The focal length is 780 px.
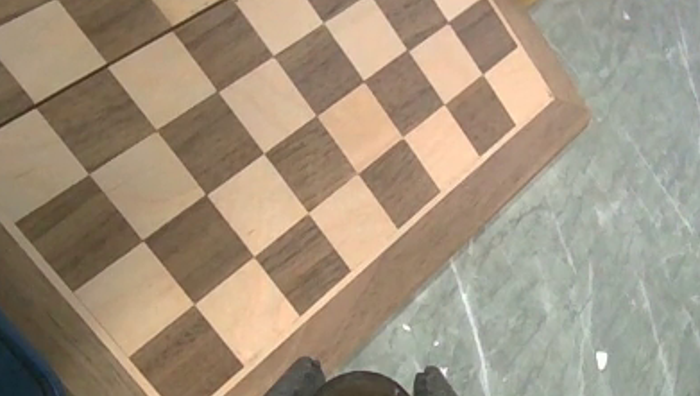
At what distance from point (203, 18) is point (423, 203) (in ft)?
0.394

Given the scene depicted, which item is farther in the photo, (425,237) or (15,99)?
(425,237)

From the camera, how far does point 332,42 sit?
0.347 meters

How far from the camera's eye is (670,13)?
20.05 inches

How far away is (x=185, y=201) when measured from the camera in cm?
29.9

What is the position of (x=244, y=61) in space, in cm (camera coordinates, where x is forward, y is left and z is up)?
(32.5, 4.2, 5.4)

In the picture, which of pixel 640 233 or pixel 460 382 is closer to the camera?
pixel 460 382

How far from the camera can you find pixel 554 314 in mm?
402

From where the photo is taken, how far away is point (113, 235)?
28.4cm

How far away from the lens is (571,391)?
395 mm

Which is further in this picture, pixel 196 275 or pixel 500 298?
pixel 500 298

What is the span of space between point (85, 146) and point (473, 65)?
0.188 m

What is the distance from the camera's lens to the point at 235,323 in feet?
0.971

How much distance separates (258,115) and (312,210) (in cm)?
4.4

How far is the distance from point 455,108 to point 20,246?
0.657ft

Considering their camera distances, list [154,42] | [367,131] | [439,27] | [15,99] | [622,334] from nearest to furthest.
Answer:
[15,99]
[154,42]
[367,131]
[439,27]
[622,334]

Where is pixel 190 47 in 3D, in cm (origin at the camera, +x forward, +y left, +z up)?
(31.6, 6.2, 5.8)

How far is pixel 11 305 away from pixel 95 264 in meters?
0.031

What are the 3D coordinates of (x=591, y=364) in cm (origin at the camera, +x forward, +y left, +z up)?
(40.7, -13.2, -9.1)

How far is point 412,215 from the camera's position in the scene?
1.135 ft

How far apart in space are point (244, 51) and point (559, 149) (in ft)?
0.561

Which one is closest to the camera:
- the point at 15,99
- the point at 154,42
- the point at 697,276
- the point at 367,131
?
the point at 15,99

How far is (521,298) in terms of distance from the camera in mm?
395
